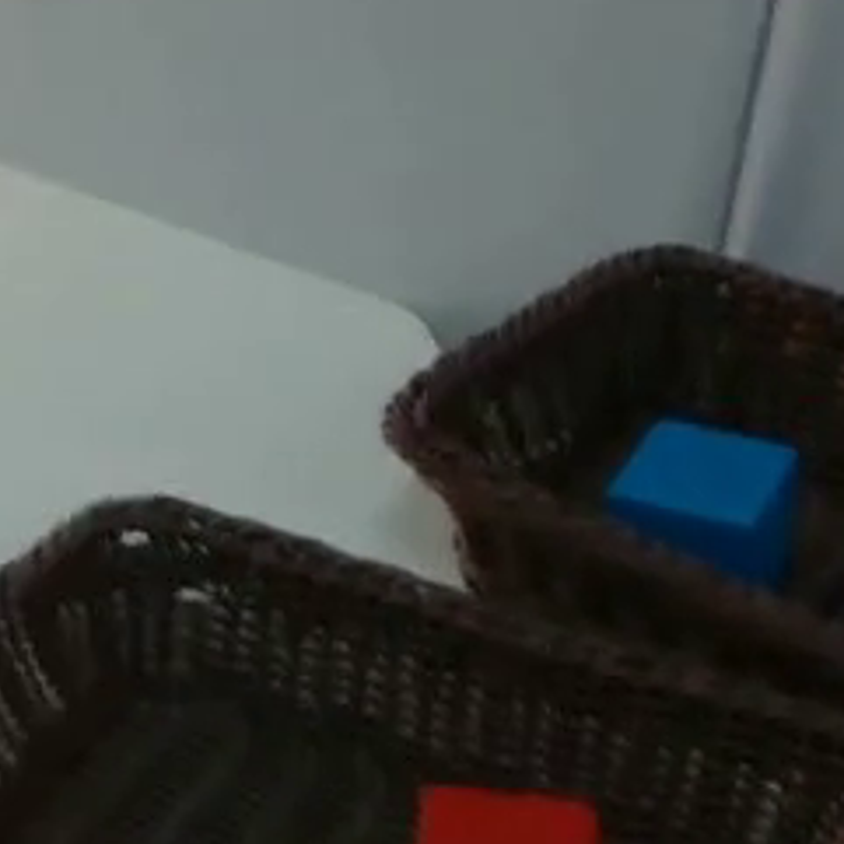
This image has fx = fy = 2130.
camera depth of the blue cube at [712, 495]: 69.3 centimetres
grip width for the blue cube at [712, 495]: 5.8 centimetres
